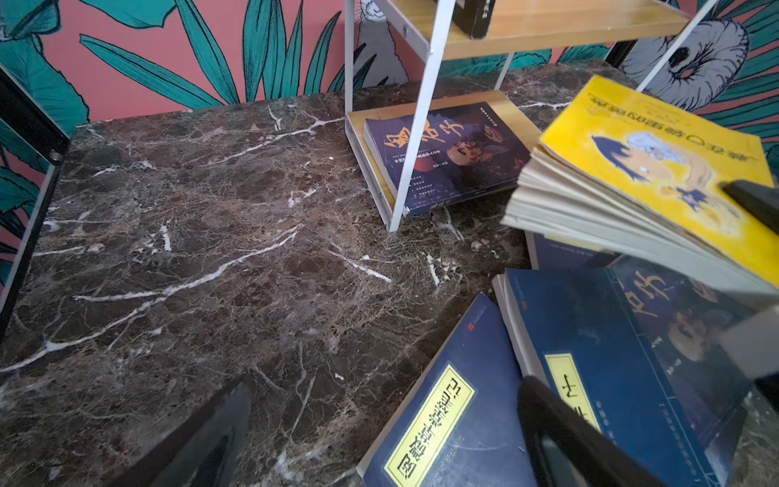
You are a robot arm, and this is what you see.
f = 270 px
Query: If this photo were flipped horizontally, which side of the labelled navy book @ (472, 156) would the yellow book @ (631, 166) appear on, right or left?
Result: left
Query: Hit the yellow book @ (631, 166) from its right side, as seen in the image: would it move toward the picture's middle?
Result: yes
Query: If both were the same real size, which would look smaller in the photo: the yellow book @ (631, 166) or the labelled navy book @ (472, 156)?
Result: the labelled navy book
